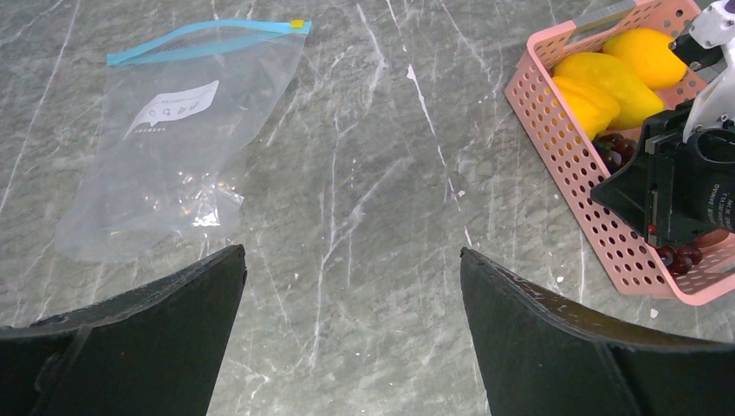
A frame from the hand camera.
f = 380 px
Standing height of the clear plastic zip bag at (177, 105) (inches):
3.8
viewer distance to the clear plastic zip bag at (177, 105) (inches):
13.8
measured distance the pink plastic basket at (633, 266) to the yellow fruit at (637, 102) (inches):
7.0
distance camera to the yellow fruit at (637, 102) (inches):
15.8
